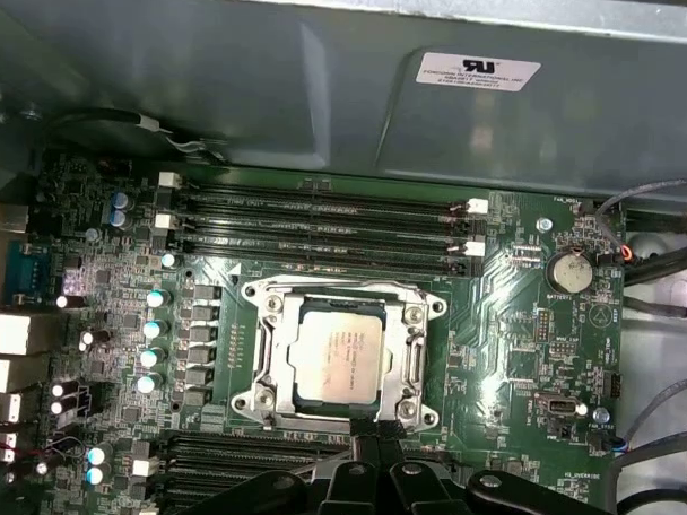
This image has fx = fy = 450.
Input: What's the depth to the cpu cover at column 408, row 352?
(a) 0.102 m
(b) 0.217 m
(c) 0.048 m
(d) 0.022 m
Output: b
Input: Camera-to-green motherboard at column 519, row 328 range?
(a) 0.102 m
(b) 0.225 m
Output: b
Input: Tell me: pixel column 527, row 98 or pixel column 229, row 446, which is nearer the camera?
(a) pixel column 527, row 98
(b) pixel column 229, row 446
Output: a
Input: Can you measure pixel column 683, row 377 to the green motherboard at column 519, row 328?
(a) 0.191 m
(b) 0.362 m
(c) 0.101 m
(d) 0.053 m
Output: c
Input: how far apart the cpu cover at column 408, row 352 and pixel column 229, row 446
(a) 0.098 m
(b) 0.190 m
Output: a
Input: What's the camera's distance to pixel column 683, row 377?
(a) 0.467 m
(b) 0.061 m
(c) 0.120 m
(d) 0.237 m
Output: d
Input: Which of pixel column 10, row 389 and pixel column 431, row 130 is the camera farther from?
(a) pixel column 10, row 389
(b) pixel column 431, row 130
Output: a
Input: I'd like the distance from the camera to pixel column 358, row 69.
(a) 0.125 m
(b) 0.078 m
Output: a
